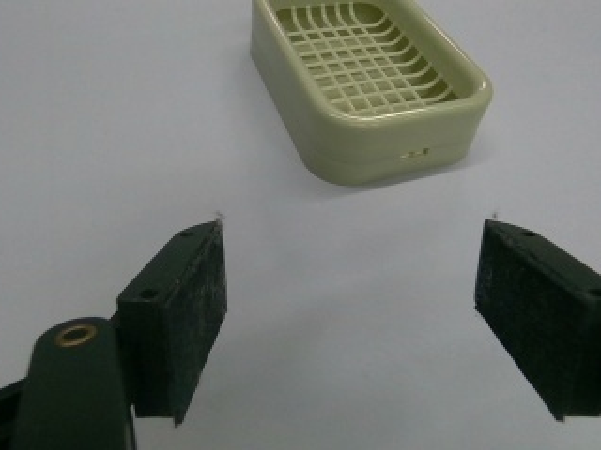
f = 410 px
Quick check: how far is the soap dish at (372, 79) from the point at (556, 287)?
about 5.9 inches
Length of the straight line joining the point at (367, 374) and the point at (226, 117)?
about 5.2 inches
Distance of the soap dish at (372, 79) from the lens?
about 7.7 inches
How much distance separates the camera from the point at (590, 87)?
about 9.4 inches
